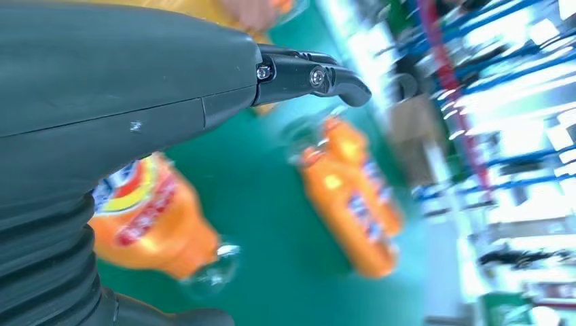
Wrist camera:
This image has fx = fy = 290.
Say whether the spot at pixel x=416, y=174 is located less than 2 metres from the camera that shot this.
yes
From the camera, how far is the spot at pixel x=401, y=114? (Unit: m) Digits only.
0.903
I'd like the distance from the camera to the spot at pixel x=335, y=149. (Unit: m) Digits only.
0.472
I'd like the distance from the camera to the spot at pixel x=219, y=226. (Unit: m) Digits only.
0.307
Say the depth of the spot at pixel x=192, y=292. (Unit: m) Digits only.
0.267
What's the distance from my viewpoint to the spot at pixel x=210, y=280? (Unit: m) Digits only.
0.284
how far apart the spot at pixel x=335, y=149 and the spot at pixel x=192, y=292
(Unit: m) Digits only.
0.298
